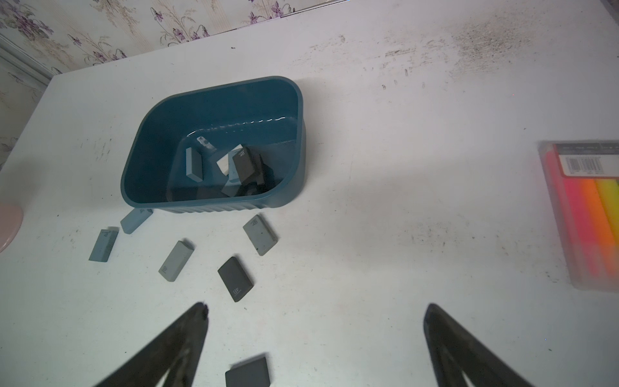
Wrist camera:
How far apart are the fingertips and the black eraser at pixel (x=233, y=274) in centimetres? Just the number.
=> 20.2
Give me the in-plane correction for aiming the gripper at the round-cornered blue plastic box at pixel (x=250, y=113). Use centimetres. Just the number. Use signs: + is right and up.
=> (-9.9, 3.9)
How far forward along the gripper's axis does the round-cornered blue plastic box at pixel (x=250, y=113) sit relative to the gripper's fingertips in centimetres? Just the number.
=> 29.3
